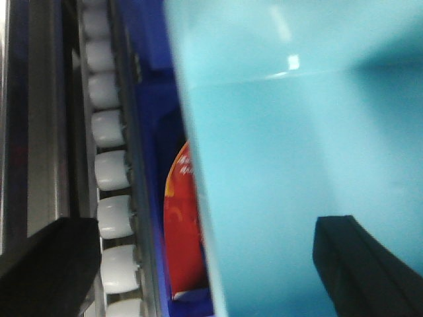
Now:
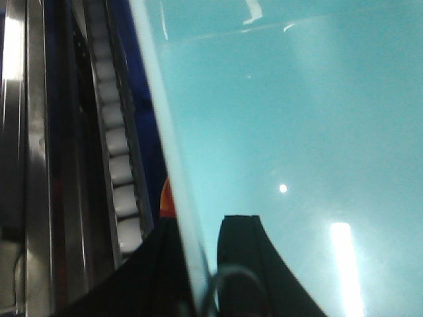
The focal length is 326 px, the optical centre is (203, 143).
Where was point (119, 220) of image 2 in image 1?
[108, 300]
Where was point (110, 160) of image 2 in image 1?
[99, 203]
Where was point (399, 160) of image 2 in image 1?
out of view
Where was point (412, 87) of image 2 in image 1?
out of view
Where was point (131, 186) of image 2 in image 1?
[129, 249]
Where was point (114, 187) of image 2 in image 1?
[104, 246]
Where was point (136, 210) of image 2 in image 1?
[134, 289]
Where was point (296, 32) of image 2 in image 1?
out of view
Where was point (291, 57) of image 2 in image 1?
out of view
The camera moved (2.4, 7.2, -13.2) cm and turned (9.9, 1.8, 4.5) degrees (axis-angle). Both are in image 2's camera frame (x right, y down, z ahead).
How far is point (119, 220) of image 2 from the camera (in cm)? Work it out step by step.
In image 1: (108, 300)
Lens distortion: small
With the camera's turn undone = (108, 300) rotated by (-9.9, -1.8, -4.5) degrees = (102, 387)
Shift in y = 387 - 220 = 167 px
Pixels from centre = 387 - 143 = 244 px
Depth = (focal length * move down - pixels from centre * move ahead) / shift = (326 * 7.2 - 244 * (-13.2)) / 167 = (2347.2 - (-3220.8)) / 167 = 5568 / 167 = 33.3 cm
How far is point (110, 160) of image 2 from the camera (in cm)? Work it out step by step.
In image 1: (99, 203)
Lens distortion: small
With the camera's turn undone = (99, 203) rotated by (-9.9, -1.8, -4.5) degrees = (90, 274)
Shift in y = 274 - 160 = 114 px
Pixels from centre = 274 - 143 = 131 px
Depth = (focal length * move down - pixels from centre * move ahead) / shift = (326 * 7.2 - 131 * (-13.2)) / 114 = (2347.2 - (-1729.2)) / 114 = 4076.4 / 114 = 35.8 cm
